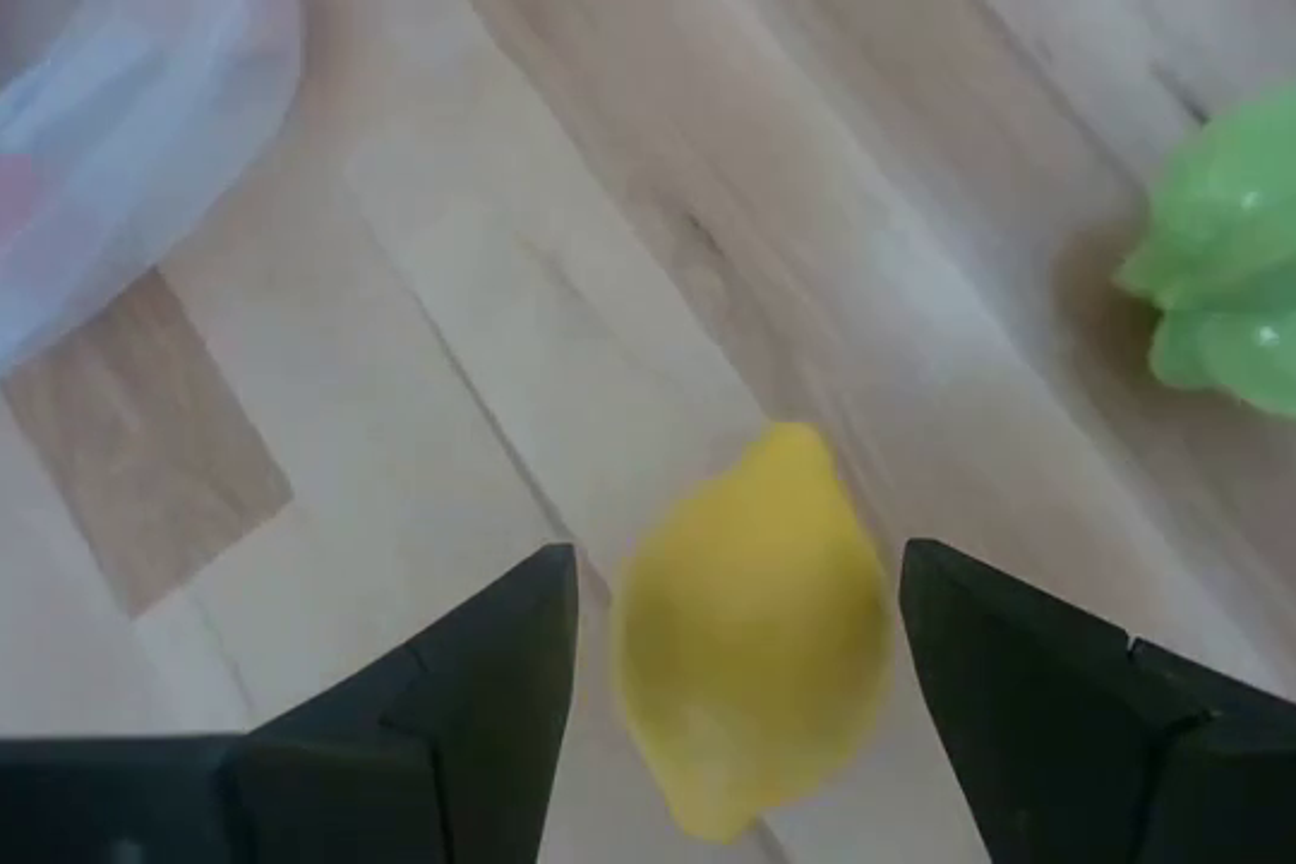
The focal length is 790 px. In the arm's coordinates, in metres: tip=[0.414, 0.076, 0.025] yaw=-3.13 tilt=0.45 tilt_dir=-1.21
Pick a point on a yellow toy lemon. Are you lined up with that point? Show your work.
Yellow toy lemon: at (752, 630)
Going straight down, the gripper lands at: (747, 565)
Gap right in the picture ≈ 0.001 m
Gap up in the picture ≈ -0.009 m
Picture right, in the arm's axes = (cos(yaw), sin(yaw)) = (cos(-3.13), sin(-3.13)) = (-1.000, -0.012)
Picture up, in the arm's axes = (-sin(yaw), cos(yaw)) = (0.012, -1.000)
Move = gap right * picture right + gap up * picture up = 0.001 * (-1.000, -0.012) + (-0.009) * (0.012, -1.000) = (-0.001, 0.009) m
Target = tip + move = (0.414, 0.076) + (-0.001, 0.009) = (0.413, 0.085) m
Length of the move = sqrt((-0.001)^2 + 0.009^2) = 0.009 m
Lined up (within 0.02 m)? 0.009 < 0.02, so yes
